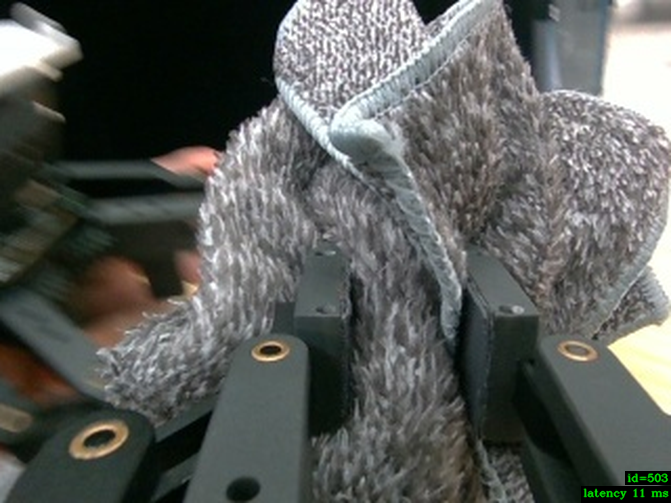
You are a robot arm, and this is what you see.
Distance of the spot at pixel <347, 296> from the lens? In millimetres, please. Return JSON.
{"result_mm": 76}

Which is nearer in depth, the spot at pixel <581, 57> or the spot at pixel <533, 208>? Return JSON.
{"result": "spot at pixel <533, 208>"}

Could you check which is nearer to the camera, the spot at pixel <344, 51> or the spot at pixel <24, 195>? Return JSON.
{"result": "spot at pixel <344, 51>"}

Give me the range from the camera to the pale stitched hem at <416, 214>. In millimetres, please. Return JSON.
{"result_mm": 77}

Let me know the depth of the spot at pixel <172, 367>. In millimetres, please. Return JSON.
{"result_mm": 85}

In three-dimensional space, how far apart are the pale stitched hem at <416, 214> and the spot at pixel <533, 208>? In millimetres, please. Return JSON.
{"result_mm": 28}

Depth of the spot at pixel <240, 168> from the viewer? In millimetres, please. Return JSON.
{"result_mm": 94}

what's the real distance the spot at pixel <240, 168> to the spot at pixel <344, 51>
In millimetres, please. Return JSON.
{"result_mm": 32}

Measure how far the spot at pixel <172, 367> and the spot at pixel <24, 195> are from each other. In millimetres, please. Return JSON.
{"result_mm": 109}

